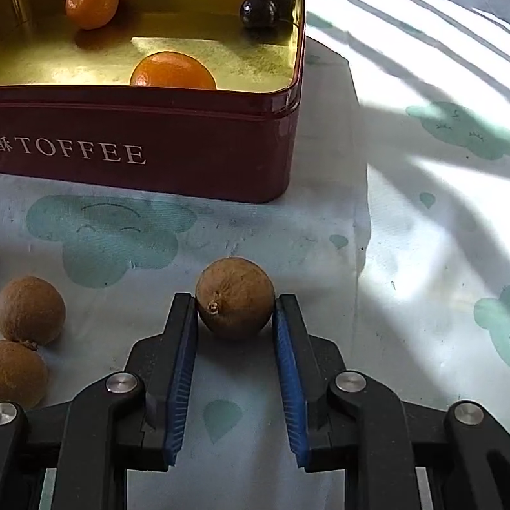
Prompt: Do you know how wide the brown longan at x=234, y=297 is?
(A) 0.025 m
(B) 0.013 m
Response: A

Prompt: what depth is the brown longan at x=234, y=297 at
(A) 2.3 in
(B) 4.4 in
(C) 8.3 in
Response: B

